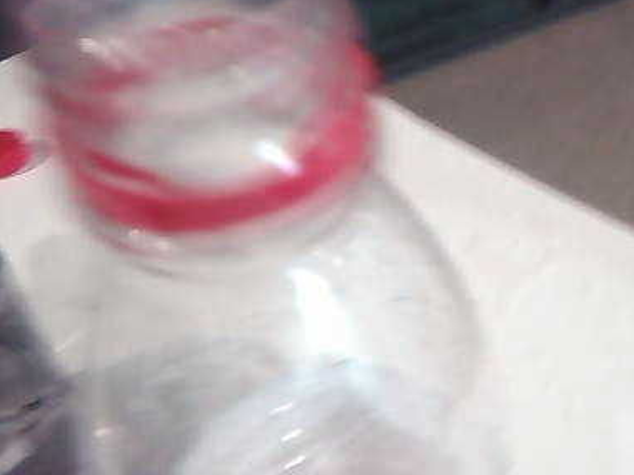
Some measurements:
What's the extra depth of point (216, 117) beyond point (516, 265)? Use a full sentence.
Relative to point (516, 265), point (216, 117) is further back by 11.8 centimetres.
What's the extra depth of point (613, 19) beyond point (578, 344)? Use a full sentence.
Relative to point (578, 344), point (613, 19) is further back by 147.5 centimetres.
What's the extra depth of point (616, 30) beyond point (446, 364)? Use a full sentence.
Relative to point (446, 364), point (616, 30) is further back by 143.3 centimetres.
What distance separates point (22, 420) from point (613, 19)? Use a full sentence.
The segment joining point (22, 420) and point (613, 19) has a length of 184.7 centimetres.
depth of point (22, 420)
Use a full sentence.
The depth of point (22, 420) is 22.2 centimetres.
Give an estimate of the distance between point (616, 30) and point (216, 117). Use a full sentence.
A straight line from point (616, 30) to point (216, 117) would be 154.9 centimetres long.
